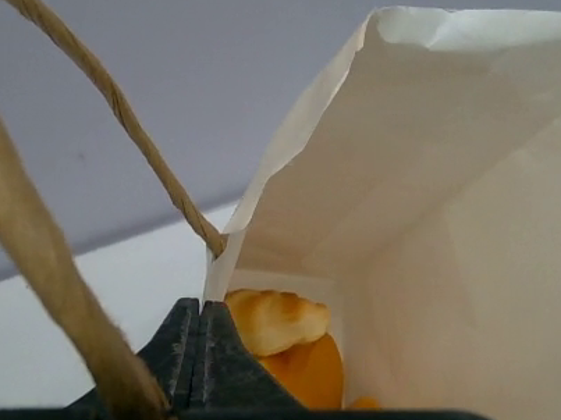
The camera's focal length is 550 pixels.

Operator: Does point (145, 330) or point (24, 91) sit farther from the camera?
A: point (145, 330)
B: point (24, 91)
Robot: A: point (145, 330)
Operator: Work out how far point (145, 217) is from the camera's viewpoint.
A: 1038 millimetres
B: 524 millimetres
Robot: B: 524 millimetres
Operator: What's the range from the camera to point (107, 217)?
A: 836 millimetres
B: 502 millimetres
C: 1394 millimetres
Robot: B: 502 millimetres
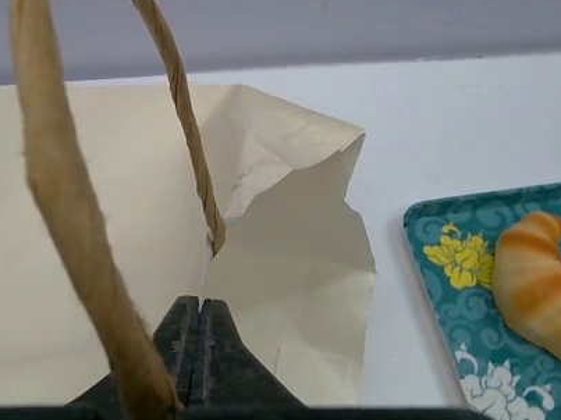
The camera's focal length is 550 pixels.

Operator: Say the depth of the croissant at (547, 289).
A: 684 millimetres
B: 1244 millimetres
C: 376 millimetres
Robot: C: 376 millimetres
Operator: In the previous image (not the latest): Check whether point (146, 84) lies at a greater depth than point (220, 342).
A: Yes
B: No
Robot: A: Yes
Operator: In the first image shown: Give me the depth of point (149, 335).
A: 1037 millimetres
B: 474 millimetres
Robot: B: 474 millimetres
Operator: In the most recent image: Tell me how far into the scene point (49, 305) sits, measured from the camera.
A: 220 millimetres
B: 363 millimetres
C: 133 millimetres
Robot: B: 363 millimetres
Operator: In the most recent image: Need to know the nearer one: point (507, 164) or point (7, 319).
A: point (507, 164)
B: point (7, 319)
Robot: B: point (7, 319)
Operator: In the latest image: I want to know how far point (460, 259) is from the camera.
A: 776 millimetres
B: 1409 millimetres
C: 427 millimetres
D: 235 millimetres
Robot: C: 427 millimetres
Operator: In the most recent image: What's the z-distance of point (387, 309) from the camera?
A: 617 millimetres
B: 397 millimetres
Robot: B: 397 millimetres
